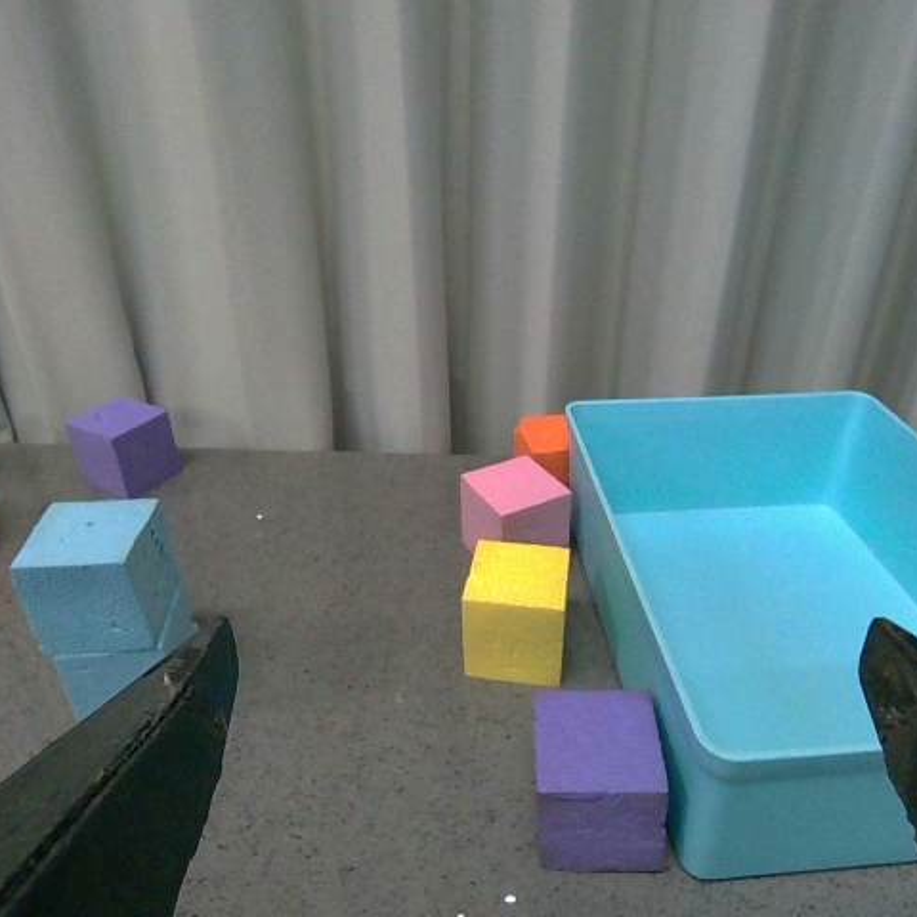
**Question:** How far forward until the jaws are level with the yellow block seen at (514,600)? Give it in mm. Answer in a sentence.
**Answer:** The fingertips would draw level with the yellow block seen at (514,600) after a forward move of 259 mm.

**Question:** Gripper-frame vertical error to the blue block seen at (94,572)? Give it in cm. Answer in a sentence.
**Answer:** The TCP, moving up or down in the tool frame to center on the blue block seen at (94,572), needs to go 15.9 cm down.

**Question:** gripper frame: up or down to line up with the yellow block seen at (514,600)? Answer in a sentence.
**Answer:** In the gripper frame, the vertical direction toward the yellow block seen at (514,600) is down.

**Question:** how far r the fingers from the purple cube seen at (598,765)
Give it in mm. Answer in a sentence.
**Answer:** From the fingertips, the distance to the purple cube seen at (598,765) comes to 268 mm.

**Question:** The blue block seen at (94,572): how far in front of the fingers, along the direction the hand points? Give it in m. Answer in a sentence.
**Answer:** The approach depth from the fingertips to the blue block seen at (94,572) is about 0.217 m.

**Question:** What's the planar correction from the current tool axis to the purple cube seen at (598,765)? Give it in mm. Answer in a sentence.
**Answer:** The in-plane displacement from the gripper axis to the purple cube seen at (598,765) amounts to 49 mm to the right and 216 mm down.

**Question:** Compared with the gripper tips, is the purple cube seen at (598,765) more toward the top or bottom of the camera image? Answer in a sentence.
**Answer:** The purple cube seen at (598,765) is nearer the bottom of the camera image than the gripper tips.

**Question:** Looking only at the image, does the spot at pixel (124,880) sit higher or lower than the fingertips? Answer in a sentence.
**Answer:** The spot at pixel (124,880) is lower in the image.

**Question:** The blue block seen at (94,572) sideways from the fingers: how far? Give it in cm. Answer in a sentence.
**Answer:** With respect to the gripper tips, the lateral displacement of the blue block seen at (94,572) is 19.2 cm to the left.

